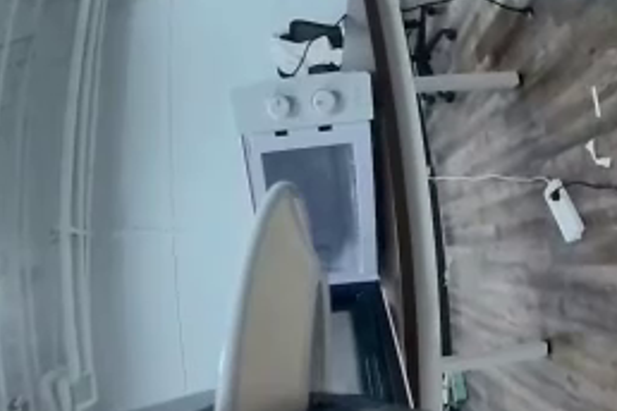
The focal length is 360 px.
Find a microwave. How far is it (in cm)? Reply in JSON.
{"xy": [304, 130], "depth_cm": 64.2}
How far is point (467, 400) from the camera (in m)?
2.130
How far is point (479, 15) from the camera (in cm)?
151.7
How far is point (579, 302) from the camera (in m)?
1.045
